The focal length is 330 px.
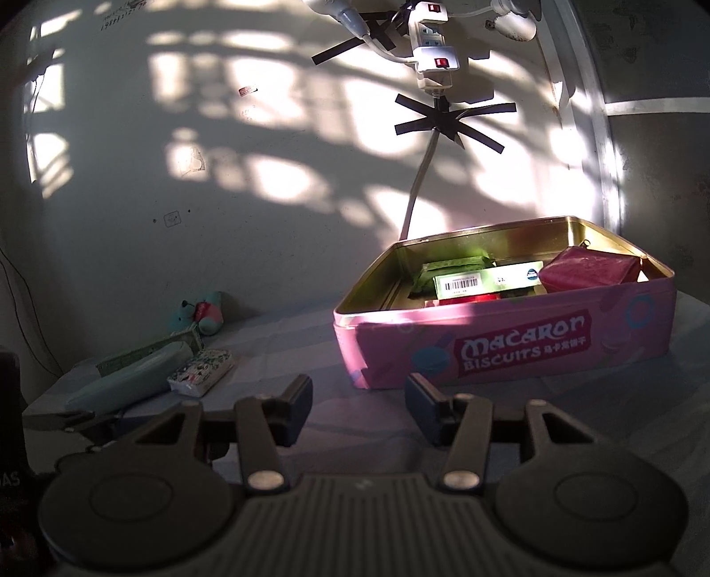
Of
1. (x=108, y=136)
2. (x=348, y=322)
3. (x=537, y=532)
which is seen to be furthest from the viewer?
(x=108, y=136)

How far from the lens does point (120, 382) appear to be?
326 mm

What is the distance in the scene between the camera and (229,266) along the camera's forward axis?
54.4cm

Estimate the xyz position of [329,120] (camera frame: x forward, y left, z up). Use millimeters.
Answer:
(471, 56, 298)

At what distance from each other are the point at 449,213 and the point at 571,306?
0.372m

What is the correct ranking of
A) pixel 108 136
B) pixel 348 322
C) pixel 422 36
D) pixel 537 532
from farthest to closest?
pixel 108 136 > pixel 422 36 > pixel 348 322 > pixel 537 532

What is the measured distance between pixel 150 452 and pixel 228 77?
58.5cm

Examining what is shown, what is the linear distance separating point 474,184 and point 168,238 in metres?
0.551

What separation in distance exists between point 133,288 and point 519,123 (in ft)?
2.621

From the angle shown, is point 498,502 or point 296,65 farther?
point 296,65

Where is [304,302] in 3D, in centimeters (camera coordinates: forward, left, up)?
(57.0, 10.3, 0.7)

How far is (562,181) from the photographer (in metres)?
0.525

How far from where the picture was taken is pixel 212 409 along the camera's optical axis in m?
0.304

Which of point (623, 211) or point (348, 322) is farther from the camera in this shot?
point (623, 211)

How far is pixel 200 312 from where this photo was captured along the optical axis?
1.674ft

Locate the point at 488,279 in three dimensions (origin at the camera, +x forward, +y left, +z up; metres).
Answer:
(0.339, -0.135, 0.029)

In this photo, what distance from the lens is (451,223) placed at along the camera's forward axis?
0.546 meters

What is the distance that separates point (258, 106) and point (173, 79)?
18.5 cm

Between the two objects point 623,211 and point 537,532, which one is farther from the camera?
point 623,211

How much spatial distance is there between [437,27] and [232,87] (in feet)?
1.154

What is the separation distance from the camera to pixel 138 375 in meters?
0.337

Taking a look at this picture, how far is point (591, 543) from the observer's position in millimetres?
33

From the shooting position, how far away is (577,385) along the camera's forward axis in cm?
20.8
